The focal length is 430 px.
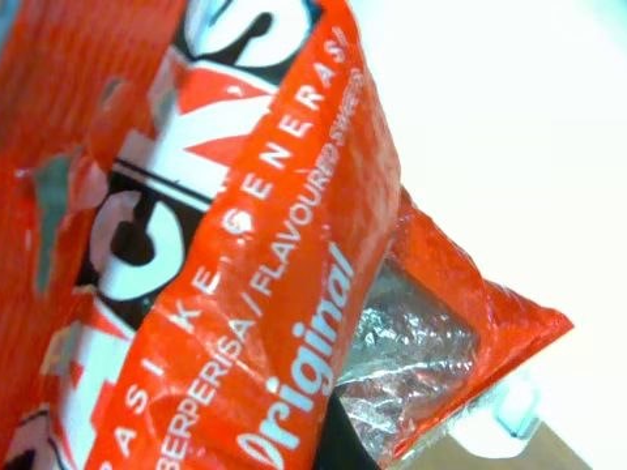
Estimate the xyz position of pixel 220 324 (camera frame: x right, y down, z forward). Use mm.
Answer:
(-14, 13, 62)

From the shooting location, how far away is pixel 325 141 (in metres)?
0.069

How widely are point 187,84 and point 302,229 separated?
0.113 feet

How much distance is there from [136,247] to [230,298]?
21mm

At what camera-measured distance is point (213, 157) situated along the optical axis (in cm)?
7.2

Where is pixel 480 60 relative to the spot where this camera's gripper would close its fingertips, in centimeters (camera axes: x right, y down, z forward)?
(15.6, -19.3, 29.5)

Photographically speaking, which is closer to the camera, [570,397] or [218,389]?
[218,389]

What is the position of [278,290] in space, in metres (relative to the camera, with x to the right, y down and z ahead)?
(-0.005, 0.008, 0.065)

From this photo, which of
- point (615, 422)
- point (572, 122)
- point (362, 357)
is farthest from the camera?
point (615, 422)

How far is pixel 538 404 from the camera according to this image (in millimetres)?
578

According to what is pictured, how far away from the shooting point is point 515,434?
22.41 inches

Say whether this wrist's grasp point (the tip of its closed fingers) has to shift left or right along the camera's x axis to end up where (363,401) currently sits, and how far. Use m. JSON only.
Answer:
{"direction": "right", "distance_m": 0.018}

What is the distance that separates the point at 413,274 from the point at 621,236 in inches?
16.97

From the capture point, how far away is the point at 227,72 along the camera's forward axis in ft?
0.243

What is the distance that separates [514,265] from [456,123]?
8.21 inches

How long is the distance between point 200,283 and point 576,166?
0.443 meters

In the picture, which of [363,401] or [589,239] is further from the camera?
[589,239]

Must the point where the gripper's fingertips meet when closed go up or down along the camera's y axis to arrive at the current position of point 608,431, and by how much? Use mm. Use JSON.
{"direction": "down", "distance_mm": 279}

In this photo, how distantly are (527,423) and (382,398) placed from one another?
0.562 meters

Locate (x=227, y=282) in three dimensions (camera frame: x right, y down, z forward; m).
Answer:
(-0.013, 0.007, 0.063)

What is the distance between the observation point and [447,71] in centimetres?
41.2

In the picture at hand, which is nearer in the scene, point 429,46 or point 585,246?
point 429,46

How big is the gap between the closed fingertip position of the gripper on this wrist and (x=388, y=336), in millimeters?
31

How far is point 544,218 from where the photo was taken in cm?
46.6

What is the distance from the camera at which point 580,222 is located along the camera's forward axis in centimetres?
44.8

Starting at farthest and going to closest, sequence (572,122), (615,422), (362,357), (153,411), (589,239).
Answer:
1. (615,422)
2. (589,239)
3. (572,122)
4. (362,357)
5. (153,411)

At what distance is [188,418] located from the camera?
0.195 feet
